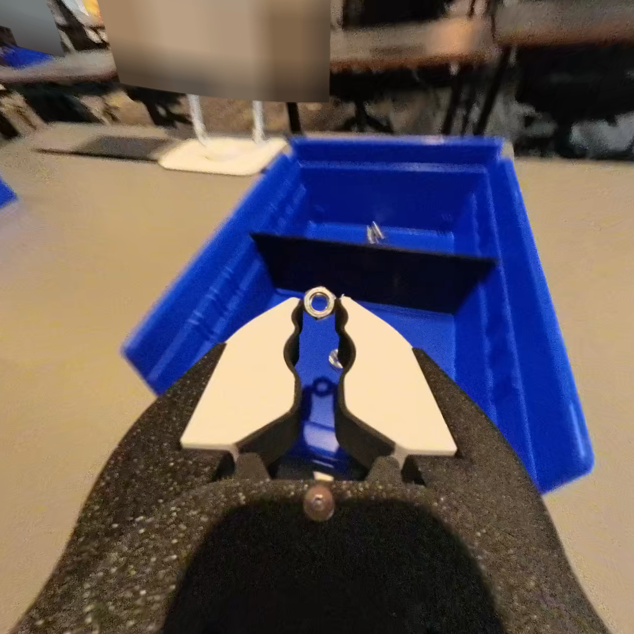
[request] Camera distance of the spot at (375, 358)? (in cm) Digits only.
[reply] 8.7
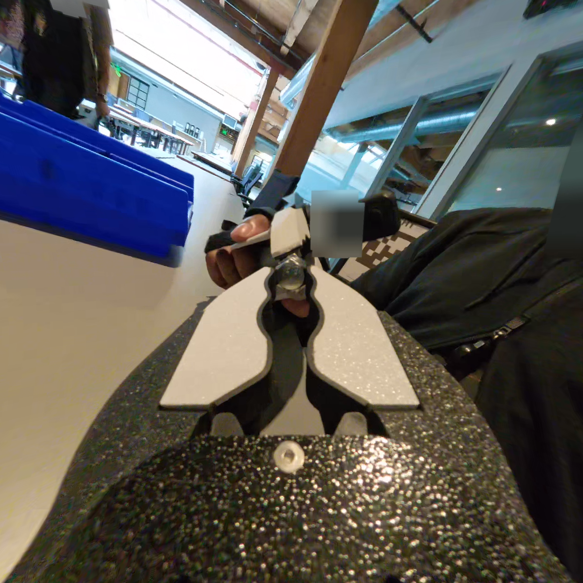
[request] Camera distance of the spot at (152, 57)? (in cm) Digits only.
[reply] 480.6
